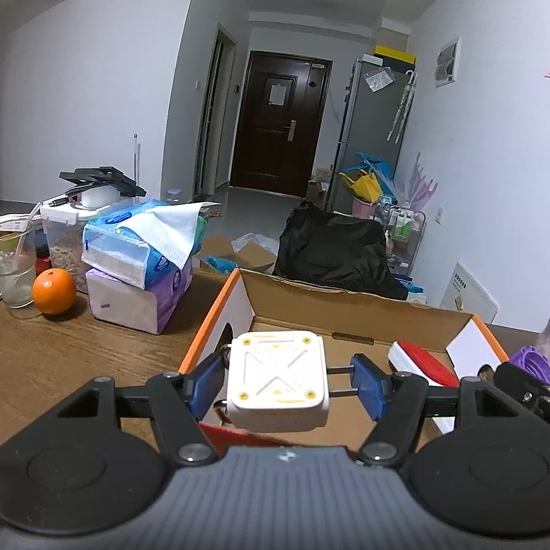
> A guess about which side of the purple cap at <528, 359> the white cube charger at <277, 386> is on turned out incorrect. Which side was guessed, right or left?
right
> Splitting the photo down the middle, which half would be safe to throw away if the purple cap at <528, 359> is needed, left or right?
left
